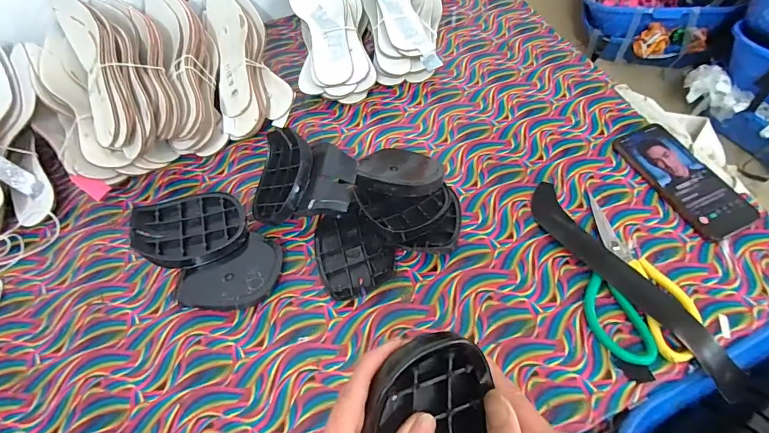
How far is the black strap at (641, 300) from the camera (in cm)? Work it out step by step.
Opposite edges: (533, 193), (745, 391)
True span across the view ≈ 31.9 cm
Span in the image = √((745 - 533)² + (391 - 193)²) = 290 px
Focal length ≈ 410 px
Distance from the camera = focal length × true span / span in the image = 410 × 31.9 / 290 = 45.1 cm
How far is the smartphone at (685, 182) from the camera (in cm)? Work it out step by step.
Opposite edges: (628, 132), (737, 231)
True span across the view ≈ 18.1 cm
Span in the image = √((737 - 628)² + (231 - 132)²) = 147 px
Distance from the camera = focal length × true span / span in the image = 410 × 18.1 / 147 = 50.5 cm
